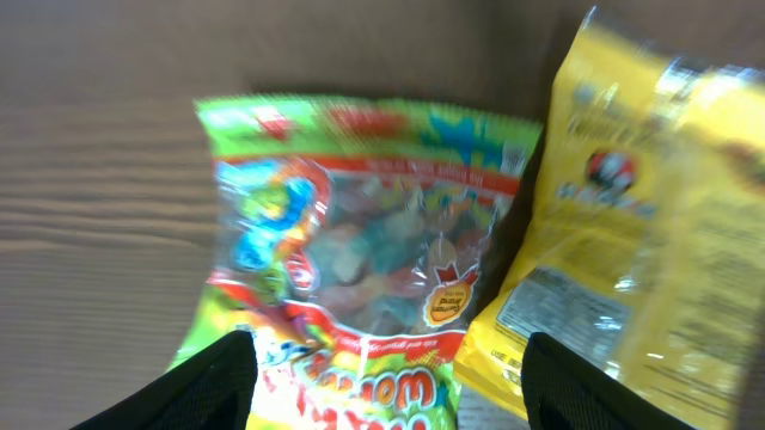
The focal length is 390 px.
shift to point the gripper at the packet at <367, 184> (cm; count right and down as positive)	-0.7, -1.1
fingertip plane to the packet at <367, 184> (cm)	8.4
